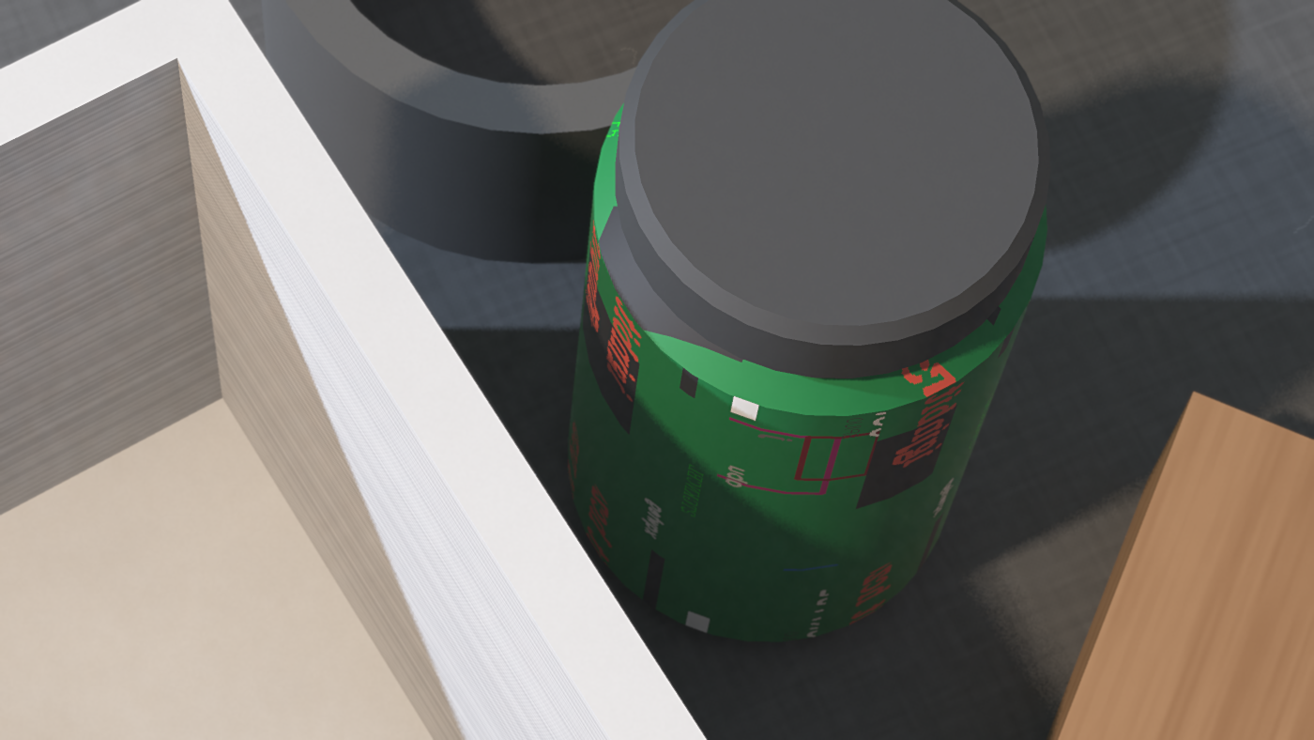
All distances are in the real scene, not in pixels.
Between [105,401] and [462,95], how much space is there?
0.247 feet

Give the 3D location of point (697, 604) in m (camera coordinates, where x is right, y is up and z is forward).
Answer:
(0.007, -0.038, 0.549)

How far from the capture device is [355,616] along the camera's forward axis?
55.9 centimetres

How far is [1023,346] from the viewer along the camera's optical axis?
0.590 m

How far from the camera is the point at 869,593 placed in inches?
21.68

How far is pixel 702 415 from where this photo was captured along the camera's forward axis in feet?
1.588

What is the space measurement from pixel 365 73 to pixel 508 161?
0.089ft

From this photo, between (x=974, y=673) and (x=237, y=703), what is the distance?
121 millimetres

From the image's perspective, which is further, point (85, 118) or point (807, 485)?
point (807, 485)

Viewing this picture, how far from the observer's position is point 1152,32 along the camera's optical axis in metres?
0.617

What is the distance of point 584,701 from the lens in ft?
1.426

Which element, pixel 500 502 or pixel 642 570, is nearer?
pixel 500 502

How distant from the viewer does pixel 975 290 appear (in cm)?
46.1

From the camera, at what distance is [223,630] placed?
557 millimetres

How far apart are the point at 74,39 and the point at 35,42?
0.455ft

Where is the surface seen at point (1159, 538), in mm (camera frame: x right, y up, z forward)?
(79, -26, 536)

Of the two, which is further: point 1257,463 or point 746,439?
point 1257,463

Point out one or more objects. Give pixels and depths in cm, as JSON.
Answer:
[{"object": "jar", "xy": [800, 303], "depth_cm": 45.7}]
